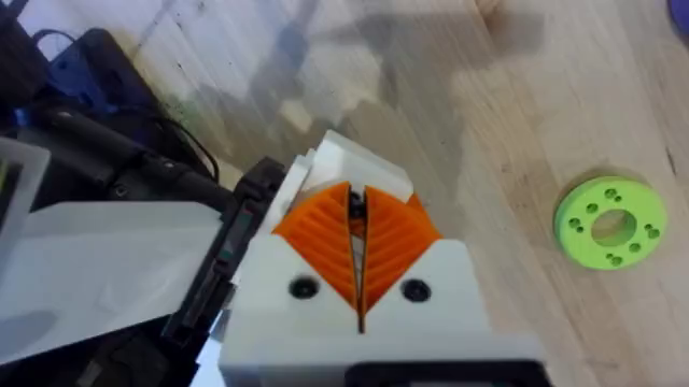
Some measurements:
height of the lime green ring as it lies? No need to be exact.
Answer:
2 centimeters
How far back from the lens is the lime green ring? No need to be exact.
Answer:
35 centimeters
